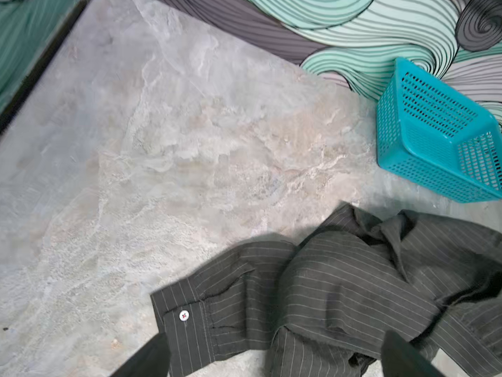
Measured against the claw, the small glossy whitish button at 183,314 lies left.
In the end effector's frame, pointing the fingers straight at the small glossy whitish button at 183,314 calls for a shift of 117mm left and 168mm down.
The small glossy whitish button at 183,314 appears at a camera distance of 306mm.
